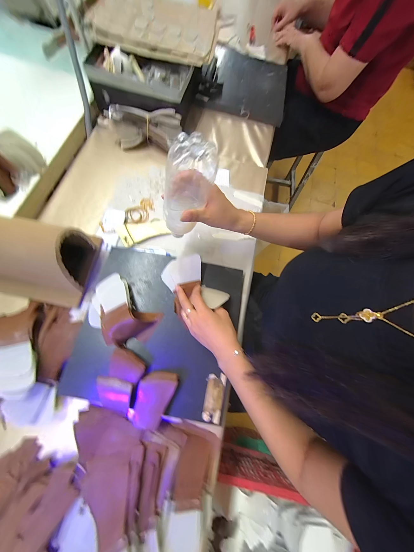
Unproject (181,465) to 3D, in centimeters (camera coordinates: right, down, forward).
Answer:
(-4.3, 31.9, 31.3)

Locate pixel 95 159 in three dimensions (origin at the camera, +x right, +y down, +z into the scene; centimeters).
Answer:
(-30.5, -31.9, 50.8)

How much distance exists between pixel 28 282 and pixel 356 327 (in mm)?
542

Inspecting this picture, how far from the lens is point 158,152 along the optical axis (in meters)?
0.52

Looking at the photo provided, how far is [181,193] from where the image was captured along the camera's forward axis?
1.040 feet

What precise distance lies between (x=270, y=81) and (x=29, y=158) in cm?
77.8

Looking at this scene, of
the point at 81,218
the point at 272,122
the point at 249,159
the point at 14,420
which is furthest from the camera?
the point at 272,122

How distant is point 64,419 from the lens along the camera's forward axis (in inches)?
13.42

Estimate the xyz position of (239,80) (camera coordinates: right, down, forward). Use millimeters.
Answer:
(111, -665, 630)

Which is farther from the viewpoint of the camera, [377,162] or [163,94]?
[377,162]

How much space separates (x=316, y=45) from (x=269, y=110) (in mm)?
359

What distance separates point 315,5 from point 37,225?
1247mm

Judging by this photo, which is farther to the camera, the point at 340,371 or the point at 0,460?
the point at 0,460

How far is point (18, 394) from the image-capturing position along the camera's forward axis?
0.962ft

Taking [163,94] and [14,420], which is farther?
[163,94]

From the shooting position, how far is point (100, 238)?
1.444ft

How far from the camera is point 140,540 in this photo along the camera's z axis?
0.843 ft

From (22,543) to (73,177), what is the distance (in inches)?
26.52

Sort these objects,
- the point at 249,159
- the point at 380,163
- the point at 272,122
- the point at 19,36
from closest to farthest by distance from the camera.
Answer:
the point at 249,159 → the point at 272,122 → the point at 19,36 → the point at 380,163

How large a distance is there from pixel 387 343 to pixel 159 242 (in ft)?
1.37

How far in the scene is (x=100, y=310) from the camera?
352 millimetres

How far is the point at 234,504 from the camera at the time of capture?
1.612ft

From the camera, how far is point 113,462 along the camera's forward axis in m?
0.30
